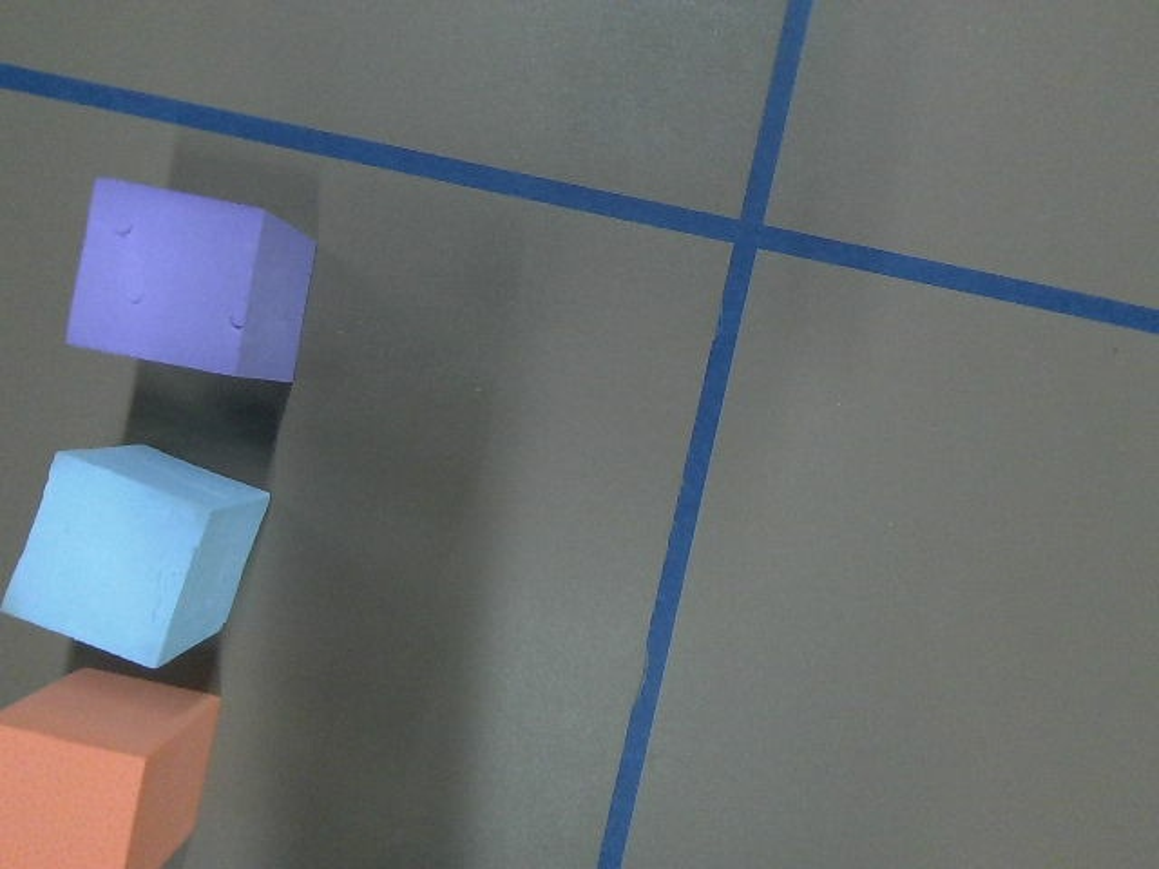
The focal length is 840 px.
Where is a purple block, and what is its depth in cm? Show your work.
Location: (194, 281)
Edge pixels: (178, 363), (209, 198)
Apparent span = √((209 − 178)² + (363 − 198)²) = 168 px
True span ≈ 5.9 cm
Distance = focal length × true span ÷ apparent span = 840 × 5.9 ÷ 168 = 29.5 cm
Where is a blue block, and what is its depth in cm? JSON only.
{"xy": [142, 534], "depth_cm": 28.6}
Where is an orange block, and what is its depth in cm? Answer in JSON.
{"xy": [102, 752], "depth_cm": 28.3}
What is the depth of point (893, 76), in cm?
35.2
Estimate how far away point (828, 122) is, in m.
0.352
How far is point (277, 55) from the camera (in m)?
0.350
